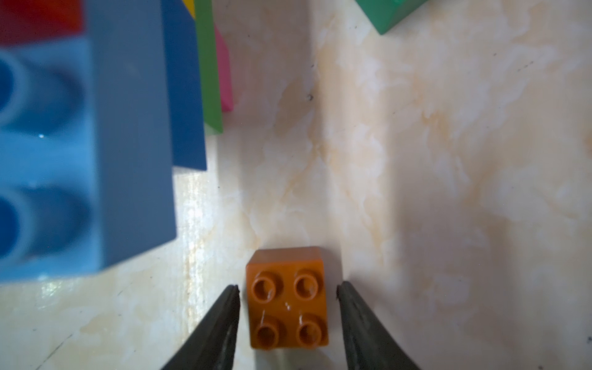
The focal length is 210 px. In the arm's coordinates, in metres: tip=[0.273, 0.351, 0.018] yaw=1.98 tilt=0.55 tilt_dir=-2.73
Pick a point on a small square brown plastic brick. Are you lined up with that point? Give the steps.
Small square brown plastic brick: at (286, 293)
Spot straight below the gripper: (290, 298)
Error right in the picture ≈ -0.001 m
Error up in the picture ≈ 0.006 m
Picture right, in the arm's axes = (cos(yaw), sin(yaw)) = (cos(1.98), sin(1.98)) = (-0.398, 0.917)
Picture up, in the arm's axes = (-sin(yaw), cos(yaw)) = (-0.917, -0.398)
Move = error right × picture right + error up × picture up = -0.001 × (-0.398, 0.917) + 0.006 × (-0.917, -0.398) = (-0.005, -0.003) m
New position = tip + move = (0.273, 0.351) + (-0.005, -0.003) = (0.268, 0.348) m
Distance to move = √((-0.005)² + (-0.003)²) = 0.006 m
Lined up (within 0.02 m)? 0.006 < 0.02, so yes
